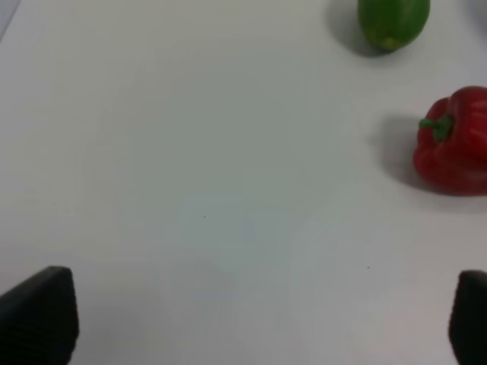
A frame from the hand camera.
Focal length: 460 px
**Question:** Horizontally speaking, is the lime near (391,23) right of the tool tip?
**Answer:** Yes.

**Question:** How far ahead of the fingertips, along the gripper's axis, is the lime near (391,23)? Give it in inches. Leave out the unit.
**Answer:** 13.8

**Question:** What's the vertical misalignment between the gripper heading and the lime near (391,23), seen in the wrist cam? Give it in inches. Leave out the unit. Count down as positive.
**Answer:** -1.8

